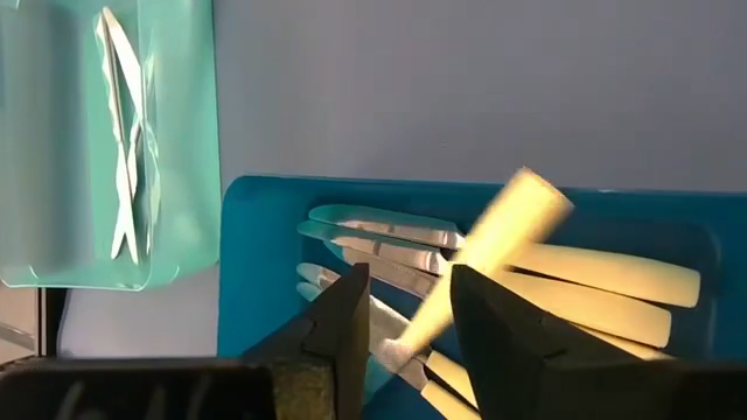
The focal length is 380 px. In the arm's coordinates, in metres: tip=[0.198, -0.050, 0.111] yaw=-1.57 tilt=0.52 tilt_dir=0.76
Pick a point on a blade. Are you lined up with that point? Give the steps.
Blade: pixel (421, 229)
Going straight down, the gripper lands at: (470, 250)
Error right in the image ≈ -0.026 m
Error up in the image ≈ 0.012 m
Image right, in the arm's axes = (cos(yaw), sin(yaw)) = (cos(-1.57), sin(-1.57)) = (0.001, -1.000)
Image up, in the arm's axes = (-sin(yaw), cos(yaw)) = (1.000, 0.001)
Move = error right × image right + error up × image up = -0.026 × (0.001, -1.000) + 0.012 × (1.000, 0.001) = (0.012, 0.026) m
New position = tip + move = (0.198, -0.050) + (0.012, 0.026) = (0.210, -0.024) m
Length of the move = √(0.012² + 0.026²) = 0.029 m
Lined up (within 0.02 m)? 0.029 ≥ 0.02, so no
